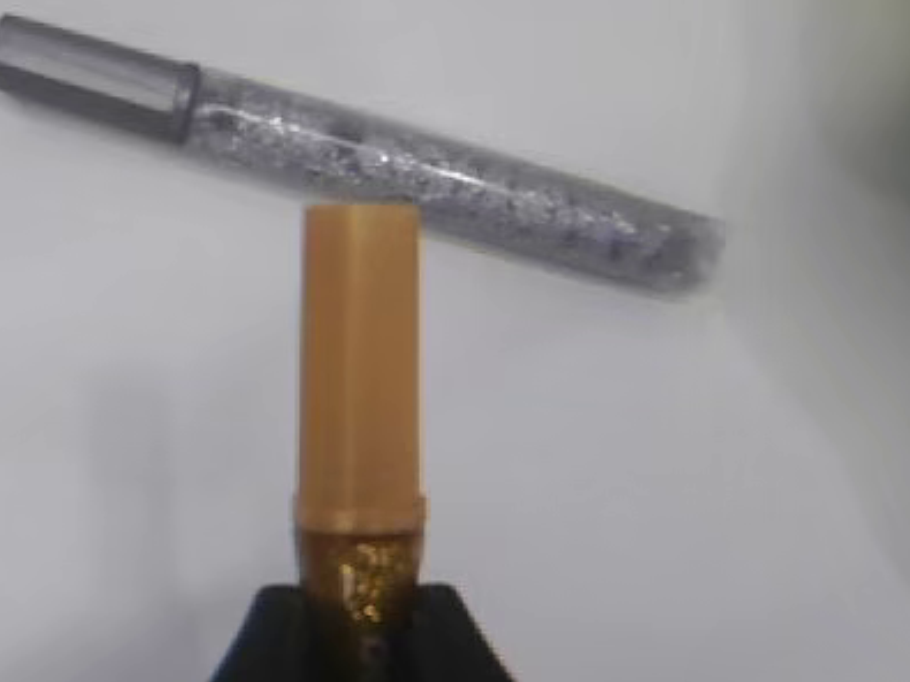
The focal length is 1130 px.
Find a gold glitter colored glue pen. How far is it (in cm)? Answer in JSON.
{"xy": [360, 501], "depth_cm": 10.4}
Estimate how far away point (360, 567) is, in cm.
10.5
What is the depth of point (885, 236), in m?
0.225
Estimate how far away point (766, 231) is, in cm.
22.0
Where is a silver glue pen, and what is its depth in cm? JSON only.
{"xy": [487, 196], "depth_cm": 19.7}
